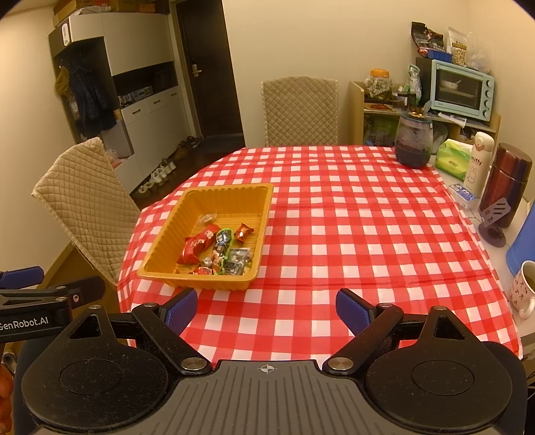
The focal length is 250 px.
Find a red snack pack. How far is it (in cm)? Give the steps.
Pixel: (197, 243)
Opposite edges: (188, 237), (205, 249)
Size in the image = √((205 − 188)² + (249 − 237)²) = 21 px
Actual size ≈ 4.2 cm
Depth = focal length × actual size ÷ size in the image = 250 × 4.2 ÷ 21 = 50.0 cm
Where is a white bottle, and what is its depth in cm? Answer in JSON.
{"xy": [476, 177], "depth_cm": 50.3}
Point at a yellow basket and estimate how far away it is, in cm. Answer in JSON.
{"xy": [244, 203], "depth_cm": 57.3}
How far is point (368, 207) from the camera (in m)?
0.55
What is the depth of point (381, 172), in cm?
66.9
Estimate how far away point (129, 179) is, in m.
2.17
